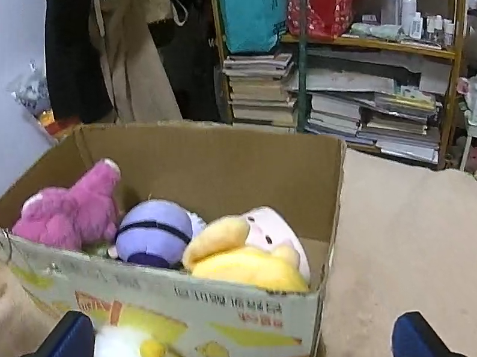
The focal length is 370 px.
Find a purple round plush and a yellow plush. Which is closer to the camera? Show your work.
Purple round plush: at (156, 227), depth: about 29.7 cm
Yellow plush: at (220, 255), depth: about 19.6 cm
Compare the depths: 19.6 < 29.7
Closer to the camera: yellow plush
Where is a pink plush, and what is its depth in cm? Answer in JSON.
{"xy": [76, 216], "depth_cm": 26.5}
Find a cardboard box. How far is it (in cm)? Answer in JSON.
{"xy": [216, 171], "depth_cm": 31.2}
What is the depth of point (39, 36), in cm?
101.8
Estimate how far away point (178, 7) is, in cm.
102.4
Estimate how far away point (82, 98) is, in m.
0.994
